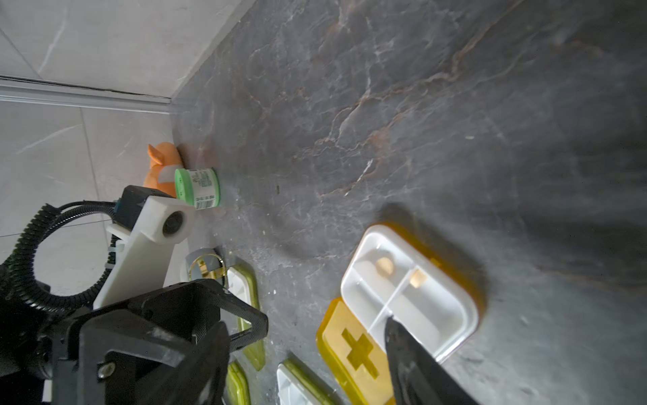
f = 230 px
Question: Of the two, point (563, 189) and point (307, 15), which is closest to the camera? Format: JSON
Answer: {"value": "point (563, 189)"}

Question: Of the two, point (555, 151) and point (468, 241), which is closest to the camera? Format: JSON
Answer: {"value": "point (555, 151)"}

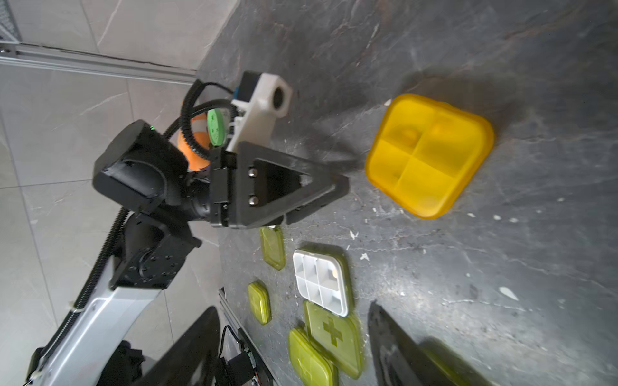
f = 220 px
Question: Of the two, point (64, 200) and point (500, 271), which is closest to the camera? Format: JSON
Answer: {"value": "point (500, 271)"}

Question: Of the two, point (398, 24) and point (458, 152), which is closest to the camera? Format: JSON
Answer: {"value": "point (458, 152)"}

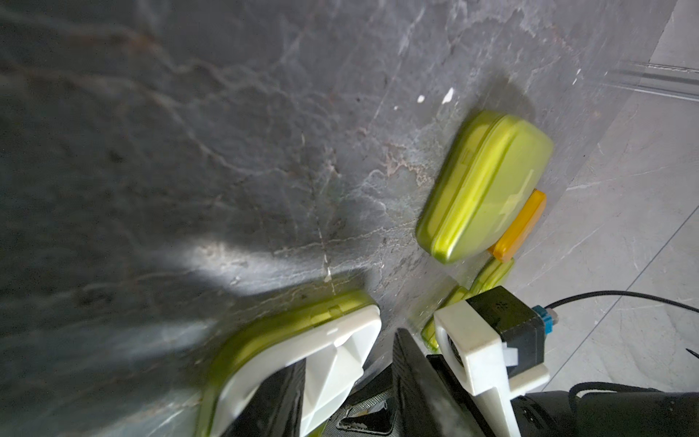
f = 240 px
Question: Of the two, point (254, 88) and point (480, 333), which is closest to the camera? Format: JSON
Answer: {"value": "point (254, 88)"}

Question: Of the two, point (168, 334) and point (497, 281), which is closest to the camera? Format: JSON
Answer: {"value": "point (168, 334)"}

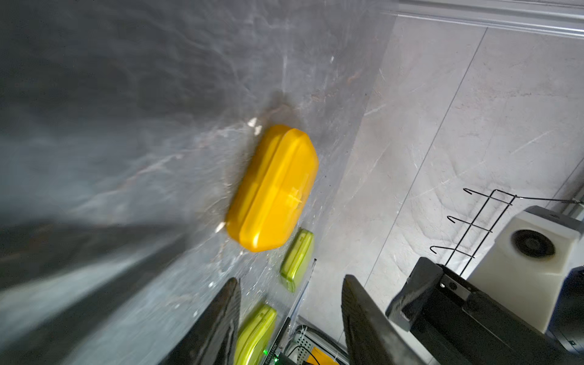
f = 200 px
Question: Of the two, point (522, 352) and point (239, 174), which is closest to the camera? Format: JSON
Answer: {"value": "point (239, 174)"}

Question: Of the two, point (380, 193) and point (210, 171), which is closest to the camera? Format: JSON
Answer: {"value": "point (210, 171)"}

